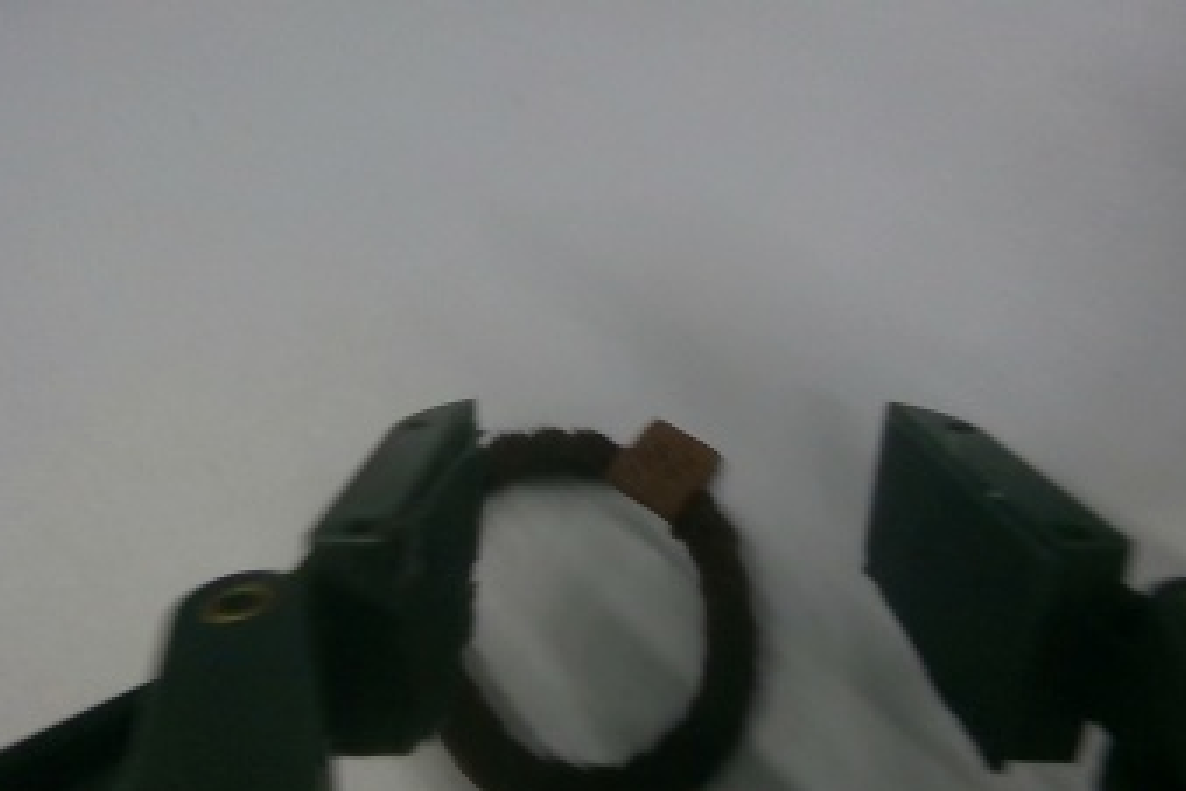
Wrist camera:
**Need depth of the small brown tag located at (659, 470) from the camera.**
13.1 cm

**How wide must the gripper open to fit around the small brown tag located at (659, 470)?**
1.3 cm

